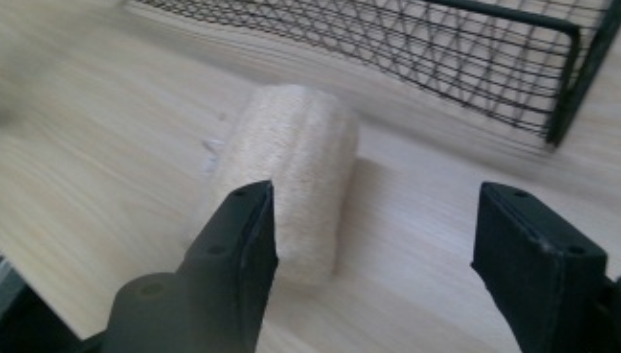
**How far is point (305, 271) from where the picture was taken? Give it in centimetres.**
Roughly 16.4 cm.

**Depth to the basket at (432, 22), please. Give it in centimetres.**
Depth: 23.5 cm.

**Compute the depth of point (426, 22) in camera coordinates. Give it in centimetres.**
Roughly 23.6 cm from the viewpoint.

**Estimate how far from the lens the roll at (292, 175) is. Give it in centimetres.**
Somewhere near 16.6 cm.

